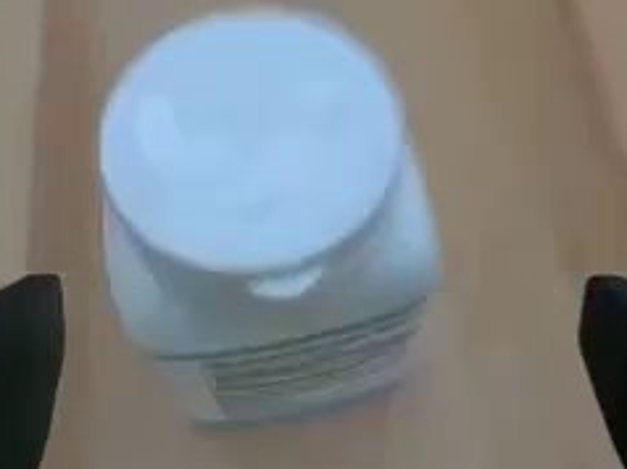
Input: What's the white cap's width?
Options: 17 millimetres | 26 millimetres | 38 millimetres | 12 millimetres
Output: 38 millimetres
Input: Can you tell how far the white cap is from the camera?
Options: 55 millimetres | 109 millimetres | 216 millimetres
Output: 109 millimetres
